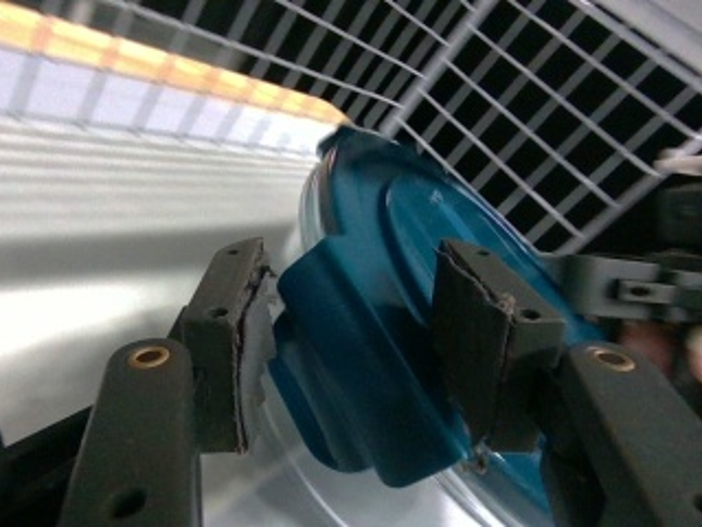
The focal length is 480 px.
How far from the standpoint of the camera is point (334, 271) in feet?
0.307

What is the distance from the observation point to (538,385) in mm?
68

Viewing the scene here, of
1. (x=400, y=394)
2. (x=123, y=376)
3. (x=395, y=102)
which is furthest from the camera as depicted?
(x=395, y=102)

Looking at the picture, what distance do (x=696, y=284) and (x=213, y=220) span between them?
0.201 metres

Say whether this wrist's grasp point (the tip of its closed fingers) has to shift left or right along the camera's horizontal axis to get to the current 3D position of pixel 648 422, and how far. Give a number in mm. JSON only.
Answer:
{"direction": "right", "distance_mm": 31}

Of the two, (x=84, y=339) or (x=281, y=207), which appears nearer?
(x=84, y=339)

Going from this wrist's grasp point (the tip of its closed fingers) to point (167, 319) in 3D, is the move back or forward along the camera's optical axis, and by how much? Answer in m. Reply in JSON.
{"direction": "forward", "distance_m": 0.036}

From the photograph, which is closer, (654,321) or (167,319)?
(167,319)

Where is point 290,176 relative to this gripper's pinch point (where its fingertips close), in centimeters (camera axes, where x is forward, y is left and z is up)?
(17.0, 3.6, 5.9)

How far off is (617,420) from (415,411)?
4.4 cm

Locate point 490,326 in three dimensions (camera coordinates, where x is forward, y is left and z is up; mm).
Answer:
(74, -21, -9)

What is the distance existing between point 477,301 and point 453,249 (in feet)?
0.045

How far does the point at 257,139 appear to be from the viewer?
28.9 centimetres

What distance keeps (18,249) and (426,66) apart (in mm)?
296

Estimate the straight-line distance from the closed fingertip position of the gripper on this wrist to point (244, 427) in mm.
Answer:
43

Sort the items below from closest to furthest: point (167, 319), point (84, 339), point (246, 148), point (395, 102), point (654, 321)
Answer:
point (84, 339) → point (167, 319) → point (654, 321) → point (246, 148) → point (395, 102)

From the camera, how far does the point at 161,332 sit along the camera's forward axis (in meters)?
0.144

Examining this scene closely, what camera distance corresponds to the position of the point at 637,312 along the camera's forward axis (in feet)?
0.673

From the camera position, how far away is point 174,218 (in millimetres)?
187

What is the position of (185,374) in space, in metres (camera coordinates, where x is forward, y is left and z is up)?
(0.063, 0.023, -0.015)

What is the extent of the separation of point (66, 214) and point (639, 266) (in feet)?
0.714

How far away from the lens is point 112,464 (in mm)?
47

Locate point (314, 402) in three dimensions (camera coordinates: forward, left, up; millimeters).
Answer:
(104, 8, -31)

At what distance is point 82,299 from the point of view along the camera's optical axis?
0.134 metres

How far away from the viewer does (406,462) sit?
95 mm

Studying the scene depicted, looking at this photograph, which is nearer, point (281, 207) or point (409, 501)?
point (409, 501)

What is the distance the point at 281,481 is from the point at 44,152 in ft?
0.469
